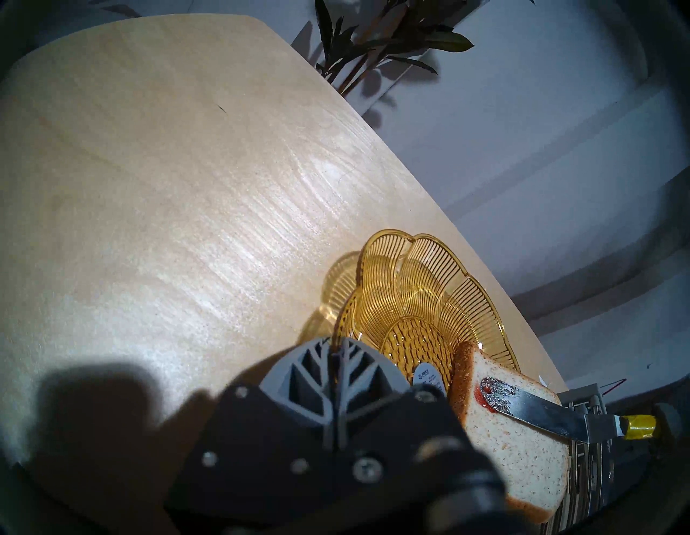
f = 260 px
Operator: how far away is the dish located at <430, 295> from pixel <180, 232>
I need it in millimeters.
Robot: approx. 167 mm
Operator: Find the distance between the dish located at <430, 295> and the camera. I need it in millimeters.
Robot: approx. 196 mm
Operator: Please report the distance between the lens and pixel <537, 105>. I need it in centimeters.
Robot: approx. 113.7 cm
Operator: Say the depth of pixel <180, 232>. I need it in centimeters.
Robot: approx. 11.2 cm
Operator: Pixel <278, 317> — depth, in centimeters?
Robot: approx. 12.8 cm
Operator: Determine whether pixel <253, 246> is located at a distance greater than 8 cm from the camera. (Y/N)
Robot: Y
